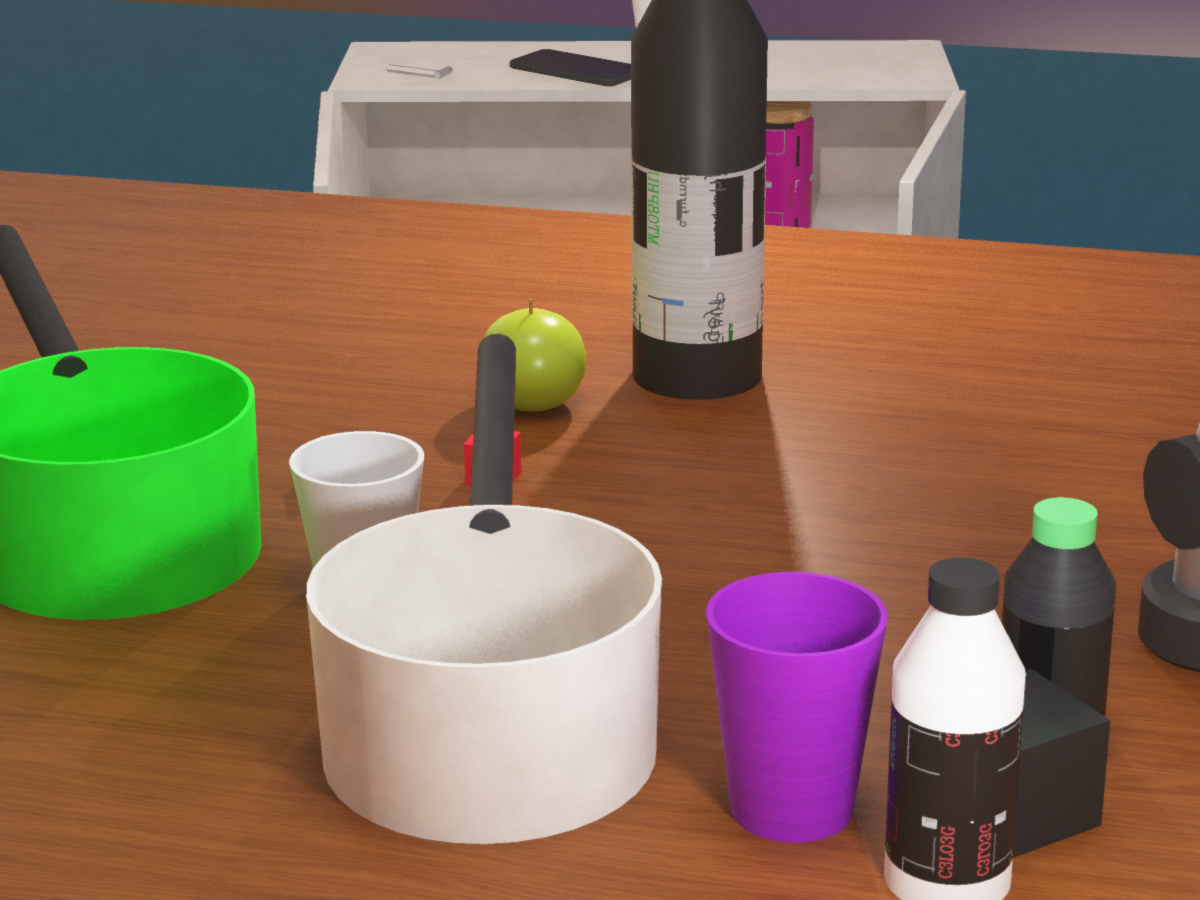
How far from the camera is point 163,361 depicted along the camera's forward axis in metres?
1.44

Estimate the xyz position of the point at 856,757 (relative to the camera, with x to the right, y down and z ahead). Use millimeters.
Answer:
(118, 142, 1115)

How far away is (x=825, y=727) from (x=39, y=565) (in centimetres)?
47.3

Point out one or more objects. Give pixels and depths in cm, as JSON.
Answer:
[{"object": "pot", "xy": [124, 507], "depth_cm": 130.6}, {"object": "bottle", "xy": [1063, 602], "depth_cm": 115.3}]

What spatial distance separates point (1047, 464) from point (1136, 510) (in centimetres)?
7.9

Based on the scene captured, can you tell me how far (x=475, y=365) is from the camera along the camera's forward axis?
65.64 inches

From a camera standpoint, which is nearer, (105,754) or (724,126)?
(105,754)

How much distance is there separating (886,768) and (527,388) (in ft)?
1.52

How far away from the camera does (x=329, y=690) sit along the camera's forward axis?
44.72 inches

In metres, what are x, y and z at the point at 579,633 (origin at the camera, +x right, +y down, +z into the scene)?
(-0.011, 0.095, 1.248)

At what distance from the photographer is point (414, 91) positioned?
2649 millimetres

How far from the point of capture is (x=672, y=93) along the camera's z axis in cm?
152.6

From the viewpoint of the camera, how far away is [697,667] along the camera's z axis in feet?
4.18

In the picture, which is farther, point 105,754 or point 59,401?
point 59,401

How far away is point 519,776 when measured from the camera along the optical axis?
111.1cm

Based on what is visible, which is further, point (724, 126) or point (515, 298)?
point (515, 298)

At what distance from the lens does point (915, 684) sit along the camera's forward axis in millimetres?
1035

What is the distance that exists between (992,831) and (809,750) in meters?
0.09
